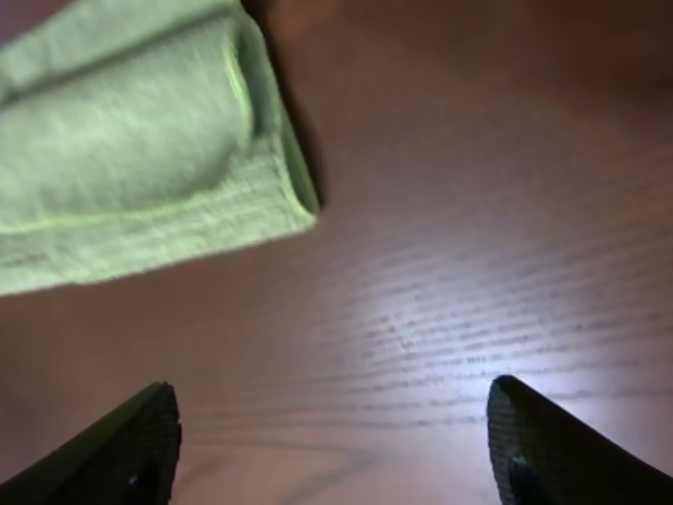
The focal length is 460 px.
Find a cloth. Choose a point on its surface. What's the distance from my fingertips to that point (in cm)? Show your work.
Where the fingertips would meet: at (322, 416), depth ~ 9.5 cm
Cloth: at (97, 163), depth ~ 21.1 cm
Forward = object depth - fingertip depth = 21.1 - 9.5 = 11.6 cm
Right of the fingertips ~ -10.3 cm
Down from the fingertips ~ -7.3 cm
Total distance = sqrt(forward**2 + right**2 + down**2) = sqrt(11.6**2 + (-10.3)**2 + (-7.3)**2) = 17.1 cm
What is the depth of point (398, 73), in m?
0.159
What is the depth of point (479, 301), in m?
0.172
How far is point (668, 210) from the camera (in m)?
0.137
